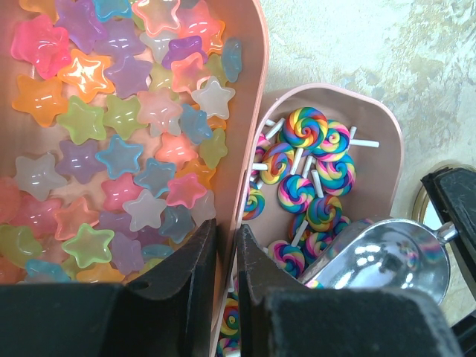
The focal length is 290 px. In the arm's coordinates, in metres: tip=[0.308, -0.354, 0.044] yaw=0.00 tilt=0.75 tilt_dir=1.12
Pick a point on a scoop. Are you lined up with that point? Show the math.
Scoop: pixel (389, 258)
Where the gripper would land if lowered straight down: (226, 228)
Gap right in the picture ≈ 0.084 m
Gap up in the picture ≈ -0.018 m
Picture right, in the arm's axes = (cos(yaw), sin(yaw)) = (cos(0.00), sin(0.00)) = (1.000, 0.000)
Picture up, in the arm's axes = (-sin(yaw), cos(yaw)) = (0.000, 1.000)
Move = gap right × picture right + gap up × picture up = 0.084 × (1.000, 0.000) + (-0.018) × (0.000, 1.000) = (0.084, -0.018) m
Goal = tip + move = (0.308, -0.354) + (0.084, -0.018) = (0.392, -0.372) m
Distance to move = √(0.084² + (-0.018)²) = 0.086 m
Lined up (within 0.02 m)? 0.086 ≥ 0.02, so no
